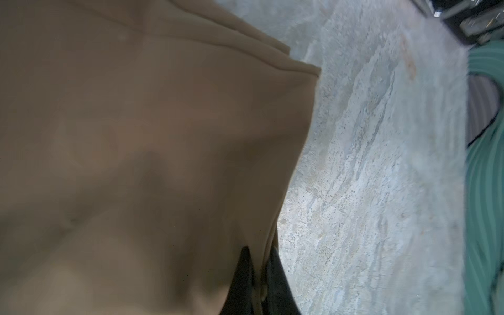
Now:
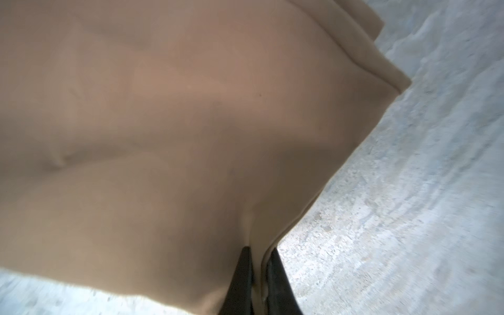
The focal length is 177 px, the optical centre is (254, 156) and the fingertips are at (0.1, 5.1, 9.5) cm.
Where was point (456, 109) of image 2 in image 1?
[350, 102]
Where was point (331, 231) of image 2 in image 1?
[287, 221]
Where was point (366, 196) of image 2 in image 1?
[306, 185]
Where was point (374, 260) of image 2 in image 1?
[328, 234]
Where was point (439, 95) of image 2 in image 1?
[335, 95]
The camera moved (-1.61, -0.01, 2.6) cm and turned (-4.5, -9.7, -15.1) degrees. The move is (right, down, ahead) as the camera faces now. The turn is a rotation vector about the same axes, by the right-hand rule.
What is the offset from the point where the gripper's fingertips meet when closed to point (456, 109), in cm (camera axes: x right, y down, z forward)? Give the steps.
Match in image 1: (350, 102)
Lens distortion: small
Corrected for the turn = (350, 102) rotated by (4.5, 9.7, 15.1) degrees = (411, 114)
Shift in x = 411 - 456 = -45 px
Pixels from centre = 411 - 254 = 157 px
Depth = (focal length * move right - pixels from centre * move ahead) / shift = (177 * (-1.61) - 157 * 2.6) / (-45) = (-284.97 - 408.2) / (-45) = -693.17 / (-45) = 15.4 cm
Right of the camera ~ 17.7 cm
Down from the camera ~ -3.8 cm
From the fingertips = (right, down, depth) - fingertips = (17.7, -3.8, 15.4) - (0.1, 5.1, 9.5) = (17.6, -8.9, 5.9) cm
Would the fingertips close on that exact spot? no
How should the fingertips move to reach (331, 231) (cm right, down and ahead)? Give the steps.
Match in image 1: (287, 221)
Lens distortion: small
Corrected for the turn = (287, 221) rotated by (4.5, 9.7, 15.1) degrees = (301, 218)
Shift in x = 301 - 331 = -30 px
Pixels from centre = 301 - 254 = 47 px
Depth = (focal length * move right - pixels from centre * move ahead) / shift = (177 * (-1.61) - 47 * 2.6) / (-30) = (-284.97 - 122.2) / (-30) = -407.17 / (-30) = 13.6 cm
Right of the camera ~ 6.0 cm
Down from the camera ~ 5.4 cm
From the fingertips = (right, down, depth) - fingertips = (6.0, 5.4, 13.6) - (0.1, 5.1, 9.5) = (5.9, 0.3, 4.1) cm
Would the fingertips close on that exact spot? no
